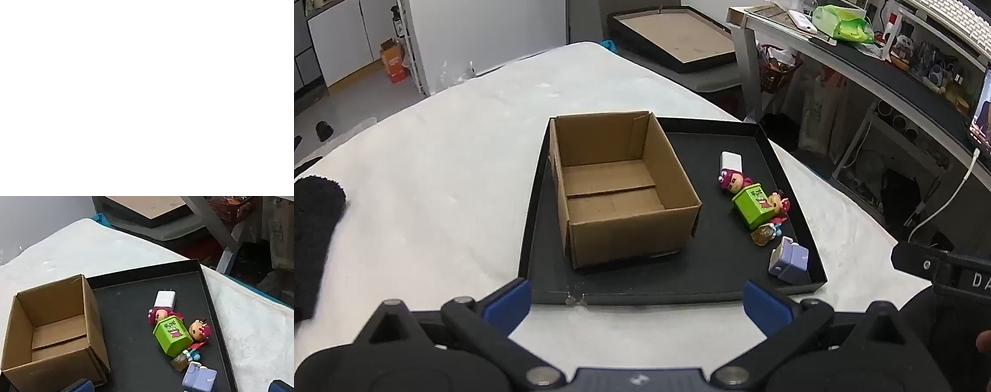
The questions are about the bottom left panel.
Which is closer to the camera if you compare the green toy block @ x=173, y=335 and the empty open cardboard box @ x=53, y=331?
The green toy block.
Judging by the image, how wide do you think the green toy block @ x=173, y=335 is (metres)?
0.052 m.
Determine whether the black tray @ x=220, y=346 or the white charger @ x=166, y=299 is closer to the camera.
The black tray.
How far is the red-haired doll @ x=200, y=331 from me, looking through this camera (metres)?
0.449 m.
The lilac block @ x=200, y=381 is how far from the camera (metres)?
0.373 m.
